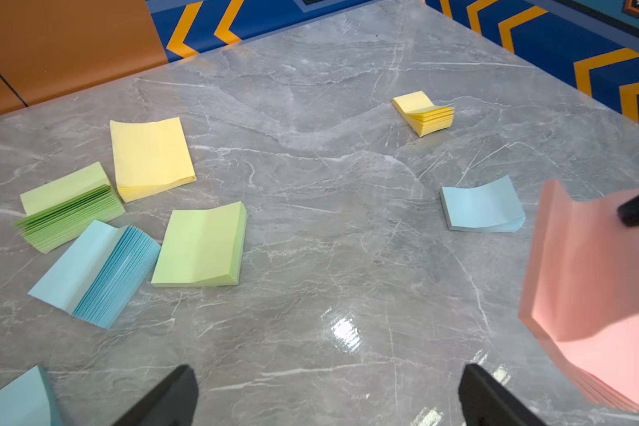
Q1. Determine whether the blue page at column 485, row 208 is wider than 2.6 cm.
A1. Yes.

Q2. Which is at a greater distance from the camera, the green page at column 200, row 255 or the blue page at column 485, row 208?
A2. The blue page.

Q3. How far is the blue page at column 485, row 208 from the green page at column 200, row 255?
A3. About 30.7 cm.

